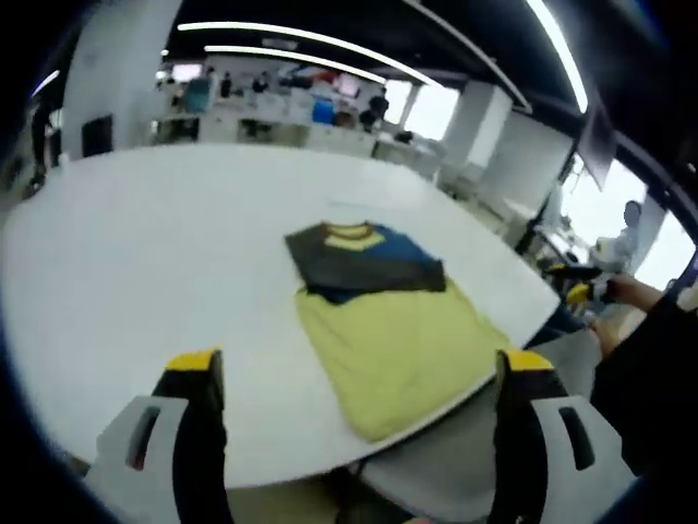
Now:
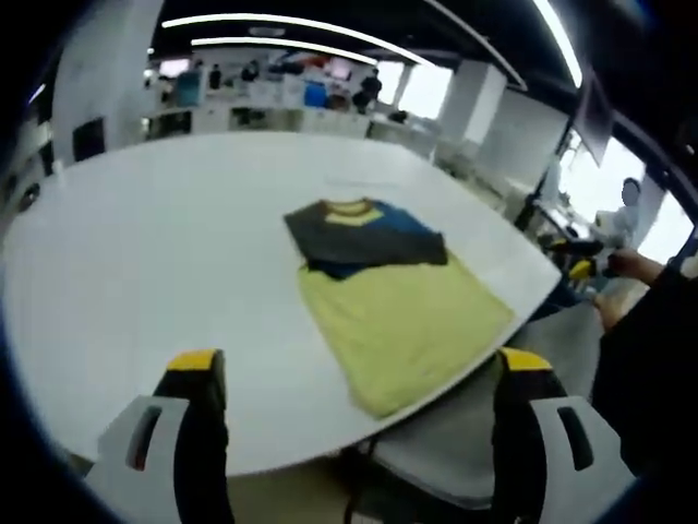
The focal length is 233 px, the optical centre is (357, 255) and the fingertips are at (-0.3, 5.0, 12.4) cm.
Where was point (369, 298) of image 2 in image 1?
[366, 324]
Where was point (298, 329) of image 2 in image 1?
[293, 351]
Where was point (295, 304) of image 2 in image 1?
[291, 326]
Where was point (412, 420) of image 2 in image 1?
[403, 446]
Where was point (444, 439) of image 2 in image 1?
[434, 463]
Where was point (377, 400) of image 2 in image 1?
[368, 424]
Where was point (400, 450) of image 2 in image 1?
[390, 474]
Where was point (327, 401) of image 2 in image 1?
[320, 423]
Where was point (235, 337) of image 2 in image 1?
[232, 351]
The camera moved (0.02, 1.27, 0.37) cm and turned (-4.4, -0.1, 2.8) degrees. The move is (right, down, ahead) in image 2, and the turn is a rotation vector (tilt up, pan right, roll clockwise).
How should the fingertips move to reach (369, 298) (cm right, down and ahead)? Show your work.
In image 1: (366, 324)
Lens distortion: small
Corrected for the turn = (366, 324) rotated by (4.4, 0.1, -2.8) degrees = (369, 304)
Parallax in y = 304 - 298 = 6 px, too small to triangulate
Depth by eye: about 35.1 cm
Right of the camera = (x - centre x) * depth / focal length = (369 - 357) * 35.1 / 233 = 1.8 cm
Down from the camera = (y - centre y) * depth / focal length = (298 - 255) * 35.1 / 233 = 6.5 cm
From the fingertips = (right, down, depth) - fingertips = (1.8, 6.5, 35.1) - (-0.3, 5.0, 12.4) = (2.1, 1.5, 22.7) cm
Would closing now pinch that exact spot? no
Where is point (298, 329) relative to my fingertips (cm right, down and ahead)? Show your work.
In image 1: (293, 351)
Lens distortion: small
Corrected for the turn = (293, 351) rotated by (4.4, 0.1, -2.8) degrees = (299, 334)
Parallax in y = 334 - 329 = 5 px, too small to triangulate
Depth by eye: about 28.2 cm
Right of the camera: about -7.7 cm
Down from the camera: about 9.4 cm
From the fingertips = (right, down, depth) - fingertips = (-7.7, 9.4, 28.2) - (-0.3, 5.0, 12.4) = (-7.4, 4.4, 15.8) cm
Would closing now pinch that exact spot? no
